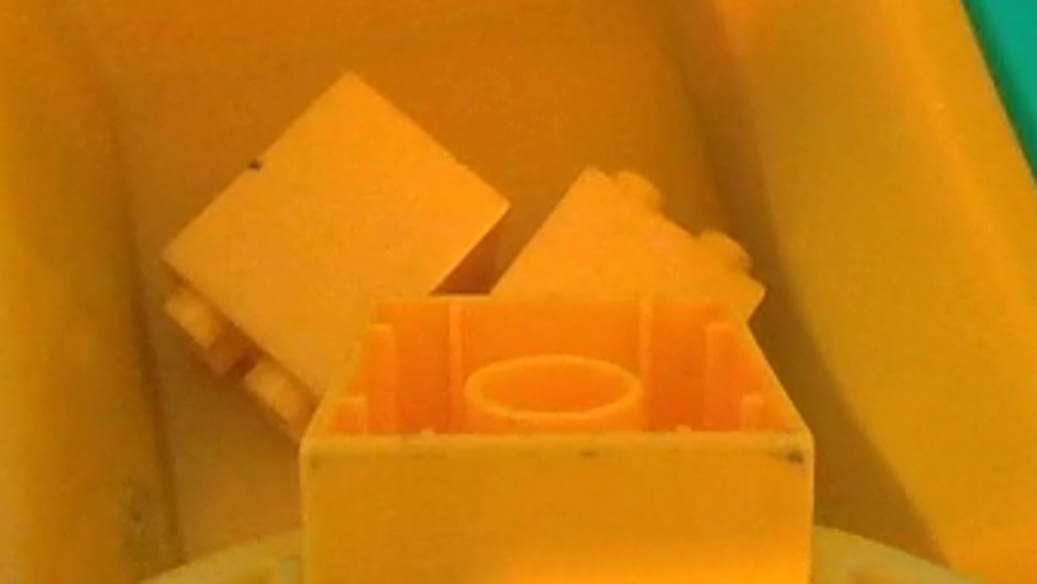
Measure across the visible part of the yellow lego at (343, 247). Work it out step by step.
Actual size ≈ 4.5 cm
Edges: (215, 371), (444, 151)
Size in the image = √((444 - 215)² + (371 - 151)²) = 318 px
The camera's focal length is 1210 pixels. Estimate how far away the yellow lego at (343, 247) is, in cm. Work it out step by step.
Distance = focal length × actual size / size in the image = 1210 × 4.5 / 318 = 17.1 cm
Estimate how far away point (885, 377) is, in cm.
16.0
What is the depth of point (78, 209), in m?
0.152
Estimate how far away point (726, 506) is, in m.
0.067
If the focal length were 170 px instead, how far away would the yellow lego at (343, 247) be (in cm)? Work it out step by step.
Distance = focal length × actual size / size in the image = 170 × 4.5 / 318 = 2.4 cm
